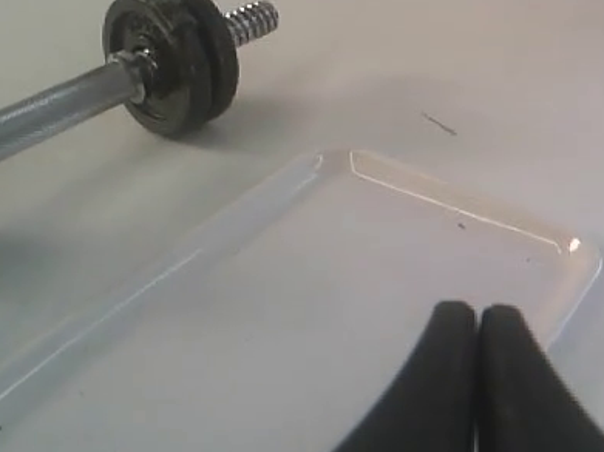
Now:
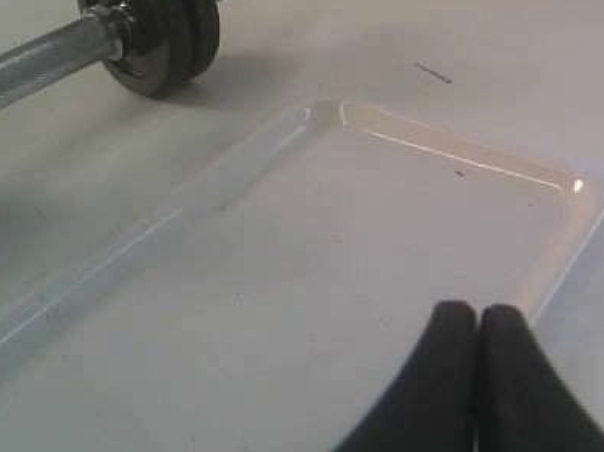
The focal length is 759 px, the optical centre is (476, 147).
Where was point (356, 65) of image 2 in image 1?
[365, 113]
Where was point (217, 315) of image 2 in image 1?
[227, 360]
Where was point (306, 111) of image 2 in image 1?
[317, 158]
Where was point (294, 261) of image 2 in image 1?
[302, 309]
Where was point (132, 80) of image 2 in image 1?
[152, 122]
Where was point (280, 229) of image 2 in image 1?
[289, 276]
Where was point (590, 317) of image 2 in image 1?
[582, 376]
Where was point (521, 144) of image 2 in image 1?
[521, 200]
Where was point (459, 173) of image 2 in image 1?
[461, 227]
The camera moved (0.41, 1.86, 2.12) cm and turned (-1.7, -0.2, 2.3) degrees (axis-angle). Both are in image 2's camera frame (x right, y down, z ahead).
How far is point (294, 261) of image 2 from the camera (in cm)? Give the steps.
Same point in image 1: (302, 309)
Lens distortion: small
Without the rotation = (302, 309) rotated by (1.7, 0.2, -2.3) degrees = (312, 292)
Shift in y = 292 - 261 = 31 px
Pixels from centre = 292 - 147 = 145 px
Depth = (focal length * move down - pixels from centre * move ahead) / shift = (759 * 1.86 - 145 * 2.12) / 31 = (1411.74 - 307.4) / 31 = 1104.34 / 31 = 35.6 cm
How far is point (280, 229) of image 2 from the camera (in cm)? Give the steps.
Same point in image 1: (289, 276)
Lens distortion: small
Without the rotation = (289, 276) rotated by (1.7, 0.2, -2.3) degrees = (298, 260)
Shift in y = 260 - 229 = 31 px
Pixels from centre = 260 - 147 = 113 px
Depth = (focal length * move down - pixels from centre * move ahead) / shift = (759 * 1.86 - 113 * 2.12) / 31 = (1411.74 - 239.56) / 31 = 1172.18 / 31 = 37.8 cm
